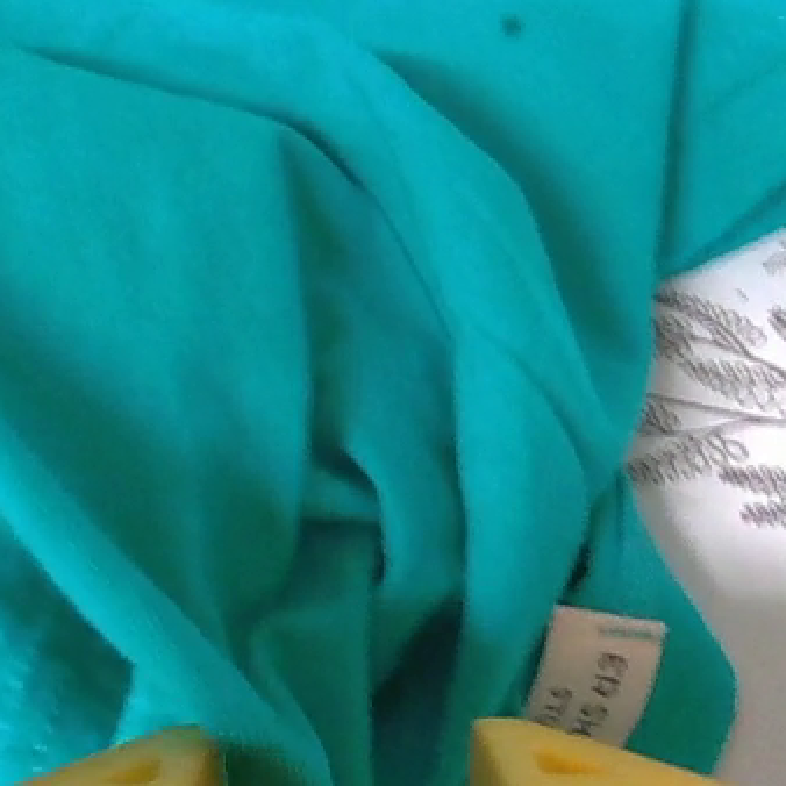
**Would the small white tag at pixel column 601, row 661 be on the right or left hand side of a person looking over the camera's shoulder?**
Right

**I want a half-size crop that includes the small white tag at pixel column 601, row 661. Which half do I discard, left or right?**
Left

